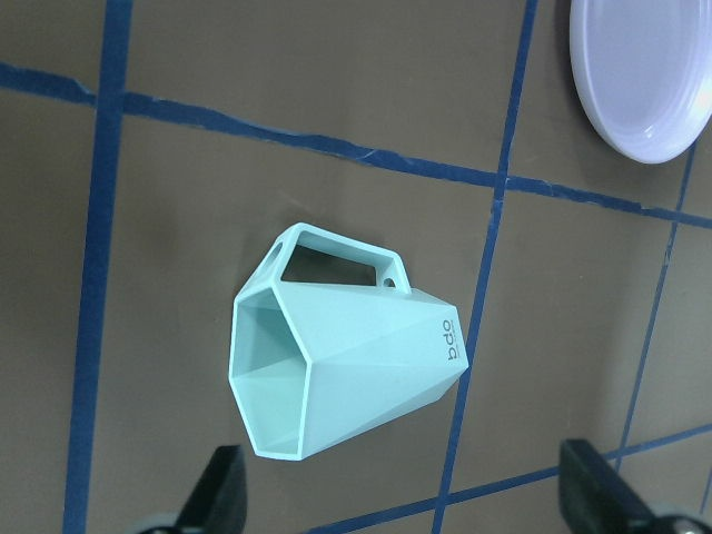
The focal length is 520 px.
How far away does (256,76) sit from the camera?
219 mm

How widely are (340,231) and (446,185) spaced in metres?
0.079

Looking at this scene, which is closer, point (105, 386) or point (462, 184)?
point (105, 386)

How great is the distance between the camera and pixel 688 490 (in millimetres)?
719

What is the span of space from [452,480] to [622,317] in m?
0.233

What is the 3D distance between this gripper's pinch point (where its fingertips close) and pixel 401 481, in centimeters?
19.2

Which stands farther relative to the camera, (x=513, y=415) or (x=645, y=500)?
(x=645, y=500)

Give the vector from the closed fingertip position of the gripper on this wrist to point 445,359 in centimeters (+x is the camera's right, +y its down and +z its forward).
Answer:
(2.6, -1.7, 6.7)

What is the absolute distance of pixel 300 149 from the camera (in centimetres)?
23.9

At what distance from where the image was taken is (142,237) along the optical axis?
0.671 ft

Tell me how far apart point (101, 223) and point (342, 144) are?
11.4cm

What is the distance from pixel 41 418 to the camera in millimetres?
196

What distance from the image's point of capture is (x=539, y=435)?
43.0 centimetres

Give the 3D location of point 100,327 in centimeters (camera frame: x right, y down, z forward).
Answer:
(-10.1, 2.3, 20.2)

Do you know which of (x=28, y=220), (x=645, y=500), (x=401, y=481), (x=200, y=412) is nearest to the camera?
(x=28, y=220)

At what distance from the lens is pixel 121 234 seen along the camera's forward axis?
0.656 feet

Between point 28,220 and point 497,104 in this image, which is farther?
point 497,104

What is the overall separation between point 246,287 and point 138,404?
66mm

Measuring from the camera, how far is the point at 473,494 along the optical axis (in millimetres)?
389

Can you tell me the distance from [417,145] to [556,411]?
0.282 m

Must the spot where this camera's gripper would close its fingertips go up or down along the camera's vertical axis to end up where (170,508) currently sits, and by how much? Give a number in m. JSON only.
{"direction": "down", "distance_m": 0.053}

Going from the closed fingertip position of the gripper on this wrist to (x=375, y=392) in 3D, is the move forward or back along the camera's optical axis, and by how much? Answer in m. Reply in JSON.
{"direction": "forward", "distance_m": 0.044}

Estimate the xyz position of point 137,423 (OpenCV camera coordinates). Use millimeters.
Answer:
(-94, 66, 219)

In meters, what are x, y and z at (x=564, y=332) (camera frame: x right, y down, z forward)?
(0.167, 0.051, 0.419)

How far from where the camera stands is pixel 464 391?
0.355m

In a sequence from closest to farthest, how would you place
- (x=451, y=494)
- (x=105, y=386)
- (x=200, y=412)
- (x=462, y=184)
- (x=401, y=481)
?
1. (x=105, y=386)
2. (x=200, y=412)
3. (x=462, y=184)
4. (x=401, y=481)
5. (x=451, y=494)
